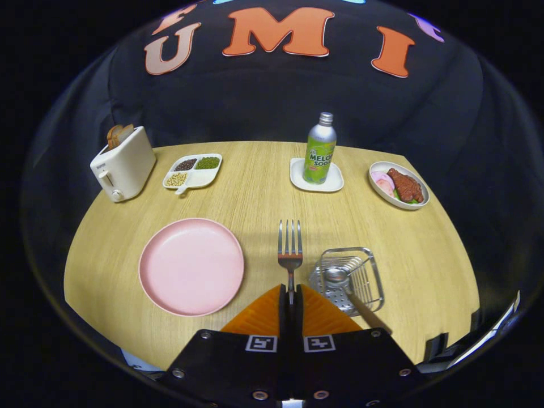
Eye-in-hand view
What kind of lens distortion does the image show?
Fisheye distortion with dark edges
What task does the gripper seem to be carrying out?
It seems to be handling a fork to set the table.
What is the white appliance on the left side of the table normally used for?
It is normally used for toasting slices of bread.
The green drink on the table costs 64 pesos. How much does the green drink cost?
64 pesos
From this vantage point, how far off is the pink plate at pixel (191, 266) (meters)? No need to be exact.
0.28
